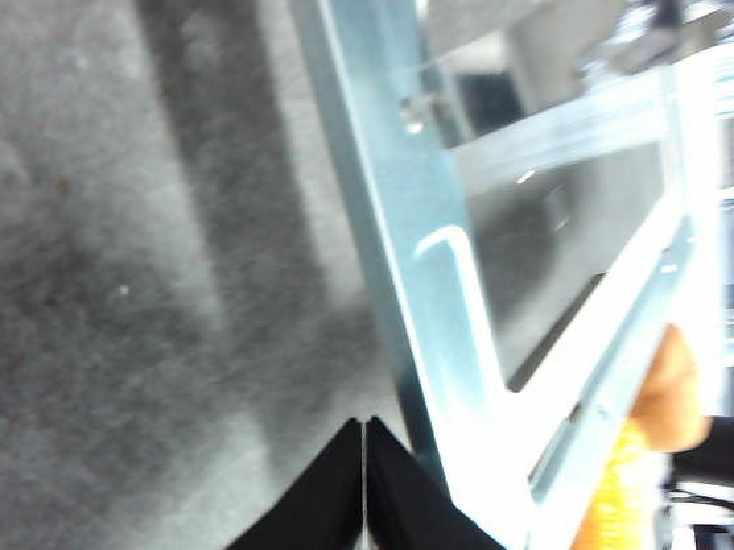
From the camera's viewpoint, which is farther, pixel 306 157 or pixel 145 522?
pixel 306 157

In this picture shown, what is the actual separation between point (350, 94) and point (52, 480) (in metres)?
0.084

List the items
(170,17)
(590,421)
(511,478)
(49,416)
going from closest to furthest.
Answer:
(49,416), (170,17), (511,478), (590,421)

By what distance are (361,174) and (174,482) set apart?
0.236 ft

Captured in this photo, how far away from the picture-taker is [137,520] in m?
0.113

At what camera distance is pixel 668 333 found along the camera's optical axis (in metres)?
0.325

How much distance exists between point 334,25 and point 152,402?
0.258ft

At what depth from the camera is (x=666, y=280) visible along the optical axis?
32.7 cm

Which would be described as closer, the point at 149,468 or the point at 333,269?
the point at 149,468

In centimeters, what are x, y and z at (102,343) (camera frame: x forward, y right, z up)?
(10.9, -4.8, -1.3)

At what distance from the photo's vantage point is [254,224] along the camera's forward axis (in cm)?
14.1

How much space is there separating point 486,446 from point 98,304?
88mm

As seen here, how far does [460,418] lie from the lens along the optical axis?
12.7 centimetres

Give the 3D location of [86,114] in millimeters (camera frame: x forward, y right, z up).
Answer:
(109, -50, 29)

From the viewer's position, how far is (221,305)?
132 millimetres

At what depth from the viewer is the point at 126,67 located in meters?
0.116

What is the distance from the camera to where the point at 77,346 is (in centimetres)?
10.5

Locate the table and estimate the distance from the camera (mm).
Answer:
(93, 304), 108 mm
